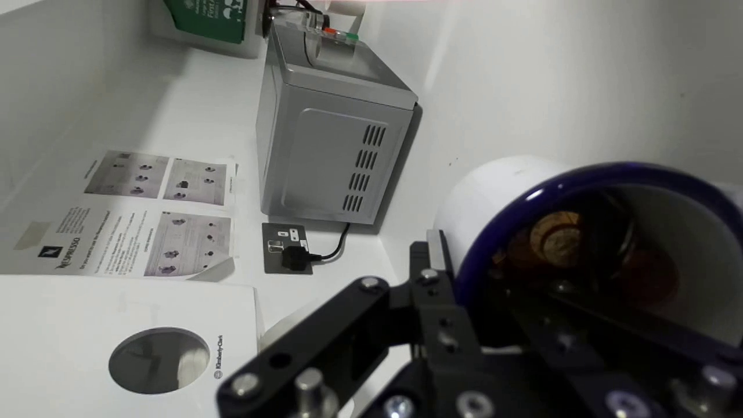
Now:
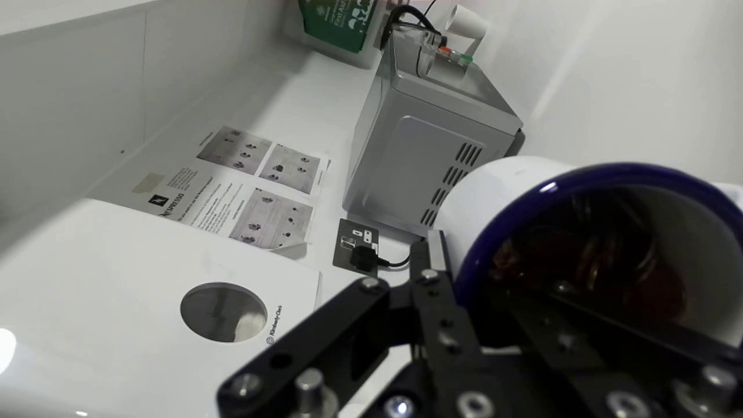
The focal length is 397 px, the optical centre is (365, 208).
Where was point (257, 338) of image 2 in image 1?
[202, 377]
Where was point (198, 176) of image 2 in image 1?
[92, 213]
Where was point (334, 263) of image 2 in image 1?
[266, 271]
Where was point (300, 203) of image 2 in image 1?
[216, 217]
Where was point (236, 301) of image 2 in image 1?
[169, 344]
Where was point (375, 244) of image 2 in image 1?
[303, 240]
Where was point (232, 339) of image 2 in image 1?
[175, 386]
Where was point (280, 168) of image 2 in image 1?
[184, 184]
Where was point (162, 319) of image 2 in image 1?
[90, 389]
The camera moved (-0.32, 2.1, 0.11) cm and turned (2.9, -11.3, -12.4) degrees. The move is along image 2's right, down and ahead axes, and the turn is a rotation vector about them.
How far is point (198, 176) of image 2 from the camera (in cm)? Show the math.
Same point in image 1: (92, 213)
Lens distortion: small
Corrected for the turn = (92, 213) rotated by (-2.9, 11.3, 12.4) degrees = (197, 187)
Shift in y = 187 − 176 = 11 px
Pixels from centre = 187 − 208 = -21 px
Depth = (focal length × move down − pixels from centre × move ahead) ÷ shift = (397 × 2.1 − (-21) × 0.11) ÷ 11 = (833.7 − (-2.31)) ÷ 11 = 836.01 ÷ 11 = 76.0 cm
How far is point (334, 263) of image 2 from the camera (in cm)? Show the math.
Same point in image 1: (266, 271)
Lens distortion: small
Corrected for the turn = (266, 271) rotated by (-2.9, 11.3, 12.4) degrees = (332, 275)
Shift in y = 275 − 263 = 12 px
Pixels from centre = 275 − 208 = 67 px
Depth = (focal length × move down − pixels from centre × move ahead) ÷ shift = (397 × 2.1 − 67 × 0.11) ÷ 12 = (833.7 − 7.37) ÷ 12 = 826.33 ÷ 12 = 68.9 cm
